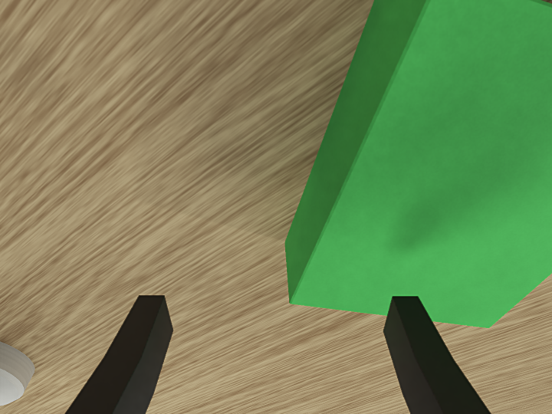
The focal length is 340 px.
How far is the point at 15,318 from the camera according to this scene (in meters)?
0.247

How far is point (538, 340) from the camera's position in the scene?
0.292m

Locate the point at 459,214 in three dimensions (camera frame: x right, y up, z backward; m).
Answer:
(0.074, -0.003, -0.137)

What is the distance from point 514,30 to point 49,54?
0.164 metres

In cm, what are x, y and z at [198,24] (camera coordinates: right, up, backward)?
(-3.0, 7.1, -13.2)

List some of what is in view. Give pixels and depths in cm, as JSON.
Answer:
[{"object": "box", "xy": [434, 165], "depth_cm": 12.2}]

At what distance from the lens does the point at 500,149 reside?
0.388ft

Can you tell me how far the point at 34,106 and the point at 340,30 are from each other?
0.136m

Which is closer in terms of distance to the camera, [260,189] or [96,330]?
[260,189]

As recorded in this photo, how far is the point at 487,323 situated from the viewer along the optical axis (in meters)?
0.189

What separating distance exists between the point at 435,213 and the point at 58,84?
0.167 meters

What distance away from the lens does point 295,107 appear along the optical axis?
0.505 ft

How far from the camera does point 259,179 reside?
0.178 m

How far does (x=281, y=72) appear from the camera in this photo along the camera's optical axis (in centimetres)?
14.4

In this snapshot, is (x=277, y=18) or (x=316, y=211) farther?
(x=316, y=211)

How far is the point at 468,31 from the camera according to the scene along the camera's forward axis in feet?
0.309

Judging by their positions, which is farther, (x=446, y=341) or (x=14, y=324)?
(x=446, y=341)

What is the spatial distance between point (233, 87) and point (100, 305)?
188 mm
